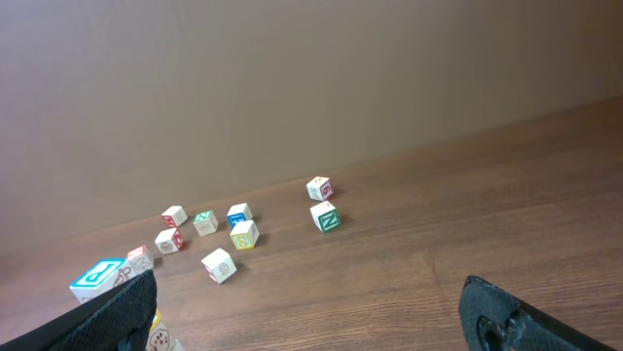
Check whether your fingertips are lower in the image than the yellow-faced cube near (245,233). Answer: Yes
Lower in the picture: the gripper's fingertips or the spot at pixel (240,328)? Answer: The spot at pixel (240,328)
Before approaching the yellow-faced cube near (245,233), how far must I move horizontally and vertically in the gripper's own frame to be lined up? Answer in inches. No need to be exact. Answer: Left: 4 inches / down: 8 inches
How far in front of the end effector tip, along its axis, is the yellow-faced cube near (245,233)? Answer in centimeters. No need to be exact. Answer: About 31 centimeters
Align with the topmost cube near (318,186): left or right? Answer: Right
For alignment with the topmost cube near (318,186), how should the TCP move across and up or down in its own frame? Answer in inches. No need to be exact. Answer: Right: 1 inch / down: 7 inches
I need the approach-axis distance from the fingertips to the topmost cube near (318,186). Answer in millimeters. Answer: About 402 millimeters
